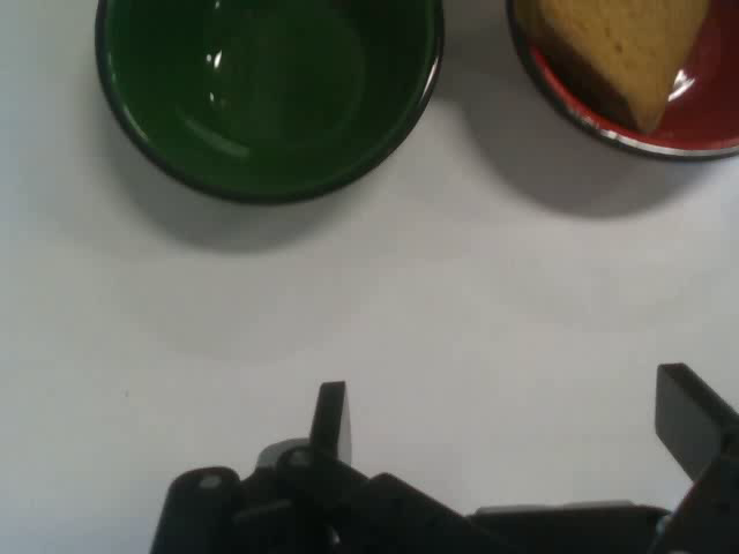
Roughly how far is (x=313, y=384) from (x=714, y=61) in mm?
281

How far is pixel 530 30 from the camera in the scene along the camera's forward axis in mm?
343

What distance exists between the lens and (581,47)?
0.33 metres

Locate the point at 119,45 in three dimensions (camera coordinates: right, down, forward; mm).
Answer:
(-124, -114, 349)

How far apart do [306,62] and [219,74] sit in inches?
1.93

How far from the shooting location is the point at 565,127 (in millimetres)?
395

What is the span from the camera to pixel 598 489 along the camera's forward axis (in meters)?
0.38

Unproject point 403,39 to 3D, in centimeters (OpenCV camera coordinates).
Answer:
(1.7, -12.4, 36.6)

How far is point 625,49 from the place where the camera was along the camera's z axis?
0.33 metres

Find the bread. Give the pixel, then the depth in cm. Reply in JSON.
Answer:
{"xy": [619, 46], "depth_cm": 33.0}

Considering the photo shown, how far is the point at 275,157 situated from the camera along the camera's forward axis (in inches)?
15.09

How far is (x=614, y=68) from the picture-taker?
1.097 feet

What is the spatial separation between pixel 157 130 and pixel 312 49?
102mm

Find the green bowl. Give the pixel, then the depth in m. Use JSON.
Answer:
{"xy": [268, 94], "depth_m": 0.396}

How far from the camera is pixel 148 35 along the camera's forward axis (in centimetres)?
36.4

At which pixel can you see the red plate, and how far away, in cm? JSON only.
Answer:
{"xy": [693, 126], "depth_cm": 37.1}

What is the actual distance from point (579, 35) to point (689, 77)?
10.0cm
